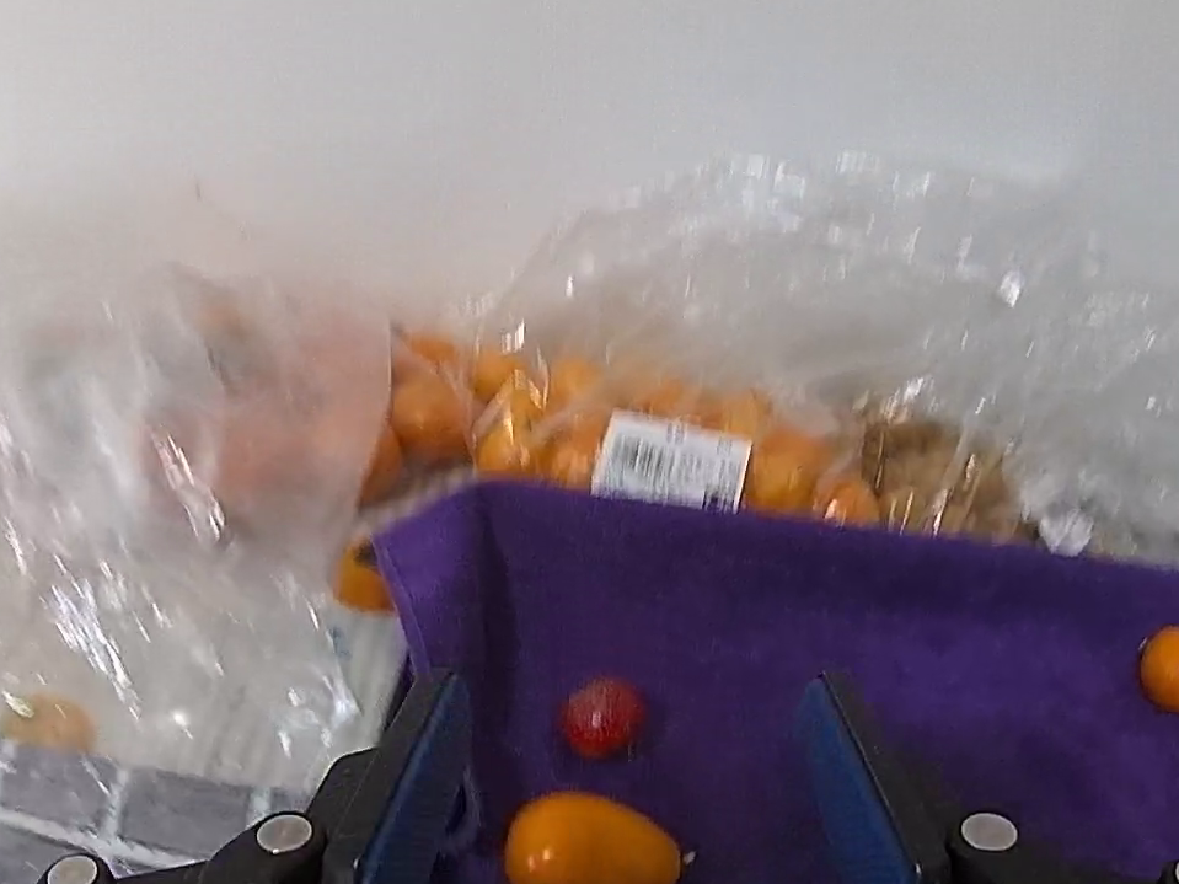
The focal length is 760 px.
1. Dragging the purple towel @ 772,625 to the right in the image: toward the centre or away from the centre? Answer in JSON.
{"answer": "away from the centre"}
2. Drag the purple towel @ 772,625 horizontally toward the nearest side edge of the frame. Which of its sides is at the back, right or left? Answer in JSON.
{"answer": "left"}
